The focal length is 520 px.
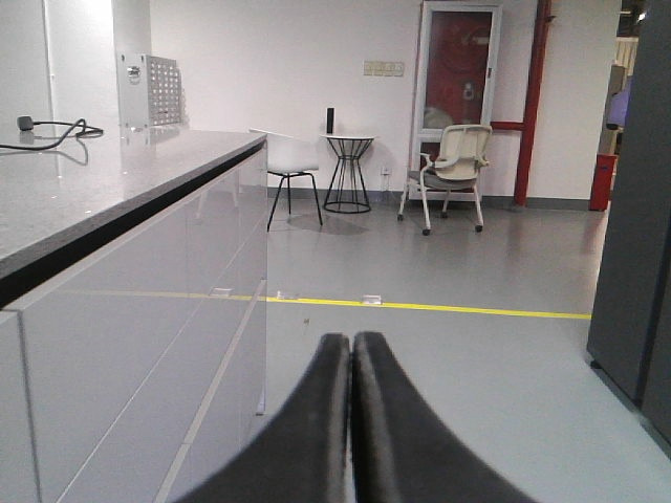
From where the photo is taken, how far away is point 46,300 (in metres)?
0.438

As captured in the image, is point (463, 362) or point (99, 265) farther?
point (463, 362)

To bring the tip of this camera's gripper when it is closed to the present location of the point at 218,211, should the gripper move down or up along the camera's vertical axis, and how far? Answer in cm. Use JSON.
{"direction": "up", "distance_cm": 6.4}

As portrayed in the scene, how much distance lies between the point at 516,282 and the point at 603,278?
1.084 meters

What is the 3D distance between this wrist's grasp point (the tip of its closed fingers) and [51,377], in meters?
0.416

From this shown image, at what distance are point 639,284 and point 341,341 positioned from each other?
2.095 meters

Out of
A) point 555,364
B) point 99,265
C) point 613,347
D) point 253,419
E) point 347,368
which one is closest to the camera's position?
point 347,368

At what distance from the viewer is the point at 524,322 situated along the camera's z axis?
2628 mm

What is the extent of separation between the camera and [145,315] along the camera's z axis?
65.6 cm

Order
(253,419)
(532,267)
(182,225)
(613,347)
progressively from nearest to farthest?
(182,225) < (253,419) < (613,347) < (532,267)

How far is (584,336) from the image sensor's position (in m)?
2.494

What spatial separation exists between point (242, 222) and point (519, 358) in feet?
5.119

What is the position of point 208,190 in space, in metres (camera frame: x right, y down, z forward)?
(-0.205, -0.069, 0.921)

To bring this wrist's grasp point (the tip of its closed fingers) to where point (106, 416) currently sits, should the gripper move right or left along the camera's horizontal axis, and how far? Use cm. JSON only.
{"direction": "left", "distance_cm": 23.3}

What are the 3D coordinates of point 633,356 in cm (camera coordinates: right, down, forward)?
(111.8, 46.2, 189.1)

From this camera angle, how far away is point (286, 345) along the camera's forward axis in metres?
2.297

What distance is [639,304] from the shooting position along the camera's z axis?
1869mm

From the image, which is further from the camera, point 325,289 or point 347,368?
point 325,289

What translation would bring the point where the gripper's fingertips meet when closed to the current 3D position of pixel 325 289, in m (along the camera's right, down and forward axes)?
(0.009, 0.321, 2.859)

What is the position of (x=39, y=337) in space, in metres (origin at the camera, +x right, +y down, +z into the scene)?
(-0.233, 0.090, 0.430)

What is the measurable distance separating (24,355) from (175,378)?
0.401 meters

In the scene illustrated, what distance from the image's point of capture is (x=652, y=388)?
5.783 ft

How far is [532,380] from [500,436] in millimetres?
437

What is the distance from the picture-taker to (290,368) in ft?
6.878

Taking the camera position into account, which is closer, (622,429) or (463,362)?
(622,429)

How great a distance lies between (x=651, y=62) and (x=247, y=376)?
5.664 ft

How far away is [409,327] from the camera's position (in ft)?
8.299
